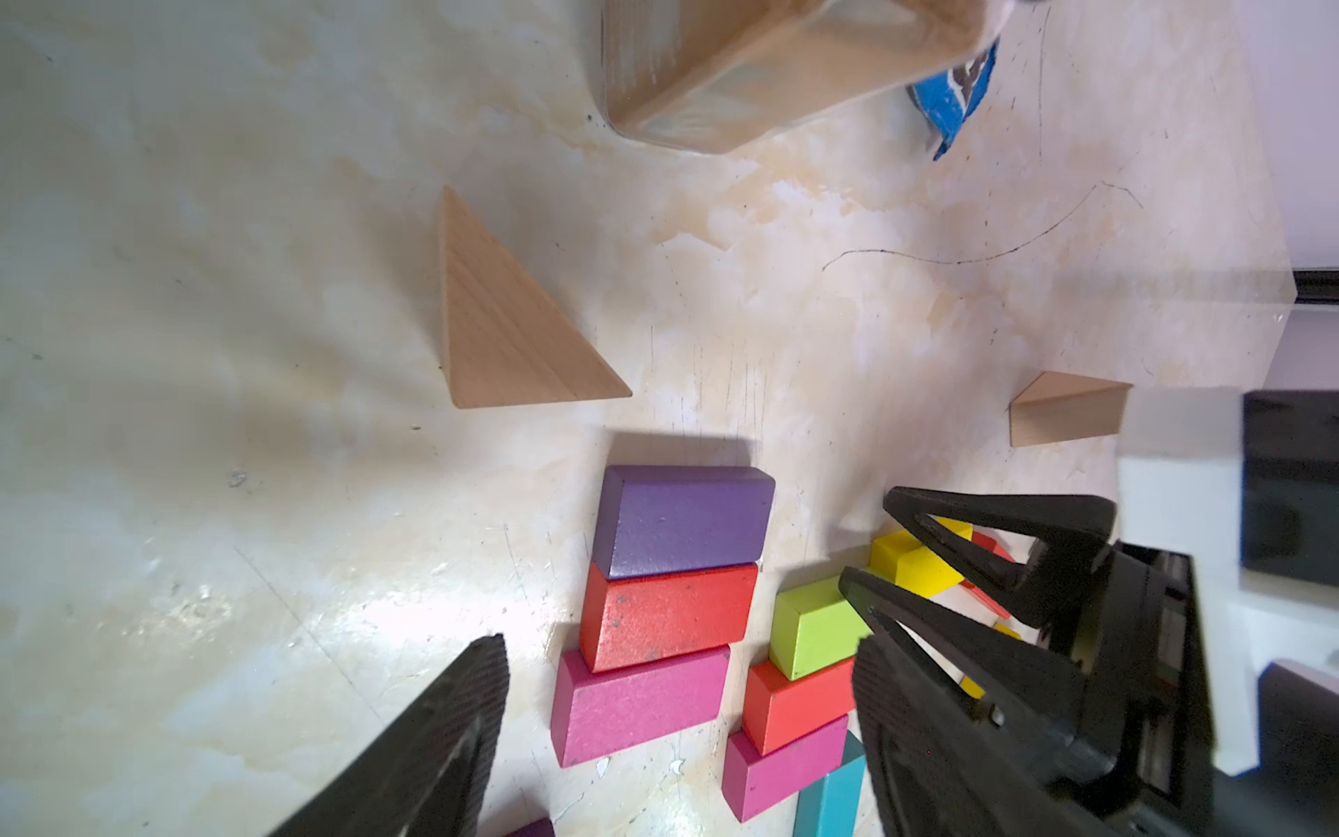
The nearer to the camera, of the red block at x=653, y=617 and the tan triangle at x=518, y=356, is the tan triangle.
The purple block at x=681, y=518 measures 3.3 centimetres across.
